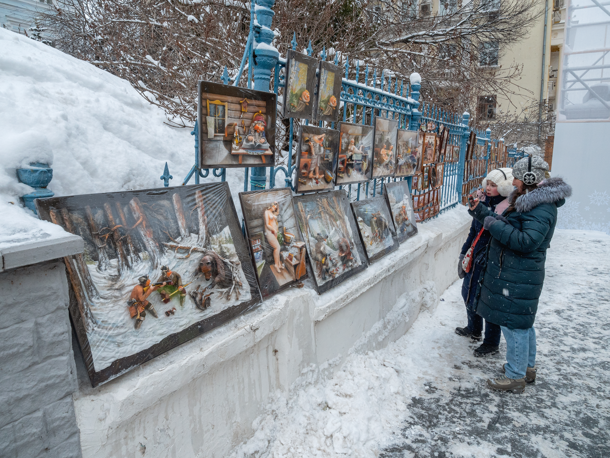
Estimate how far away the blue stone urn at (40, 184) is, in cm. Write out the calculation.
Edges: (36, 162), (36, 214)
True span ≈ 22.5 cm
Span in the image = 214 - 162 = 52 px
Focal length ≈ 390 px
Depth = focal length * true span / span in the image = 390 * 22.5 / 52 = 168.8 cm
